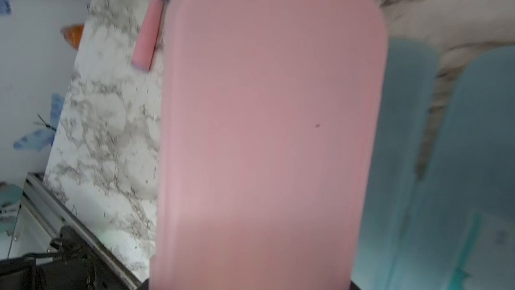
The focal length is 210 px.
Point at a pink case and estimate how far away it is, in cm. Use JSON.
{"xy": [274, 57], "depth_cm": 6.2}
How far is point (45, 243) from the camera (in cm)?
41.3
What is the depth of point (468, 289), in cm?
14.7
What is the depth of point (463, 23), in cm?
16.2
